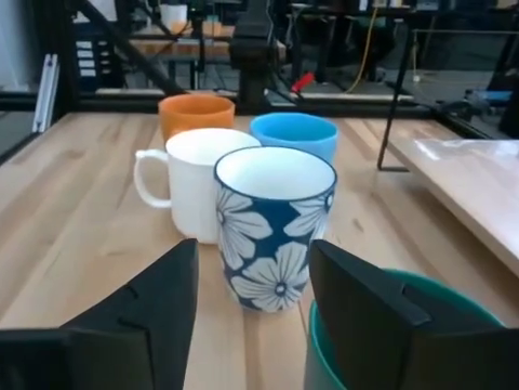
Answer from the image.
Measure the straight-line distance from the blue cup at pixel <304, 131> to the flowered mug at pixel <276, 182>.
0.141 m

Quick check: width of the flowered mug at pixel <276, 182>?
0.072 m

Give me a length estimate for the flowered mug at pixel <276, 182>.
0.122 m

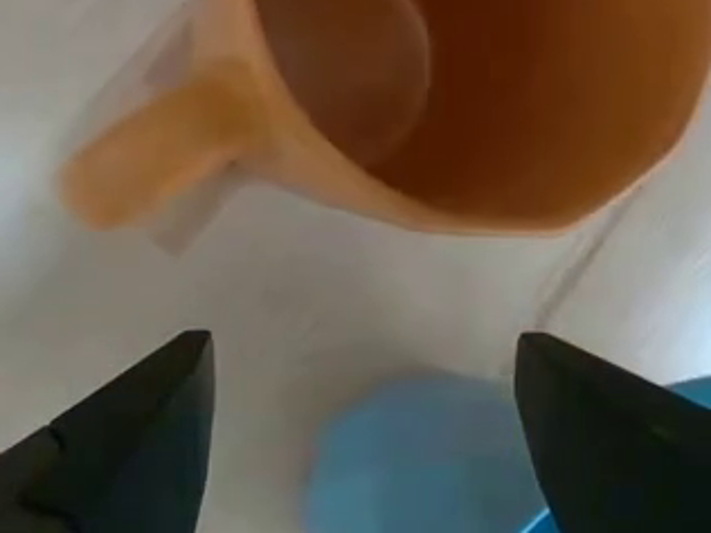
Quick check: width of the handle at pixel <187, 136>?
0.014 m

